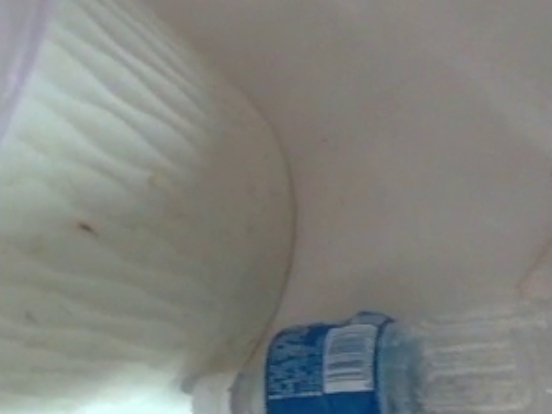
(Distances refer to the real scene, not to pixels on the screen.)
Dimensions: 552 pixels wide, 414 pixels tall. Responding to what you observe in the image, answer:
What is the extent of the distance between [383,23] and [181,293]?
0.185 metres

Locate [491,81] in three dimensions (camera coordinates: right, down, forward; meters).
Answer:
(0.100, -0.059, 0.351)

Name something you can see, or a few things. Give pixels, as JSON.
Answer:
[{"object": "clear blue-labelled bottle", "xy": [420, 400]}]

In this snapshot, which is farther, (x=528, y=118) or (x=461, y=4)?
(x=461, y=4)

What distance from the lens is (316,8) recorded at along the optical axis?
16.28 inches

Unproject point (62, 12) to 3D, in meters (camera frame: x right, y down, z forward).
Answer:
(-0.068, -0.062, 0.223)

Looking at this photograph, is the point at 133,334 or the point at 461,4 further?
the point at 461,4

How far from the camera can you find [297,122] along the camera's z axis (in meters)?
0.398

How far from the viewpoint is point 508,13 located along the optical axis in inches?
14.05

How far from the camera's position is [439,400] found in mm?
281

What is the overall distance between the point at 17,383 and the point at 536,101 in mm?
248

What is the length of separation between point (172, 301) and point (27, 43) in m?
0.135

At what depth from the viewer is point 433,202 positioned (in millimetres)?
348

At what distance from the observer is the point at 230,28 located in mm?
441

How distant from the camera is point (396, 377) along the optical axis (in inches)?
10.79

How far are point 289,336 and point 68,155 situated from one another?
0.410ft

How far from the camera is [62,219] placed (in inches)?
9.09

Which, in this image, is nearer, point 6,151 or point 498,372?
point 6,151
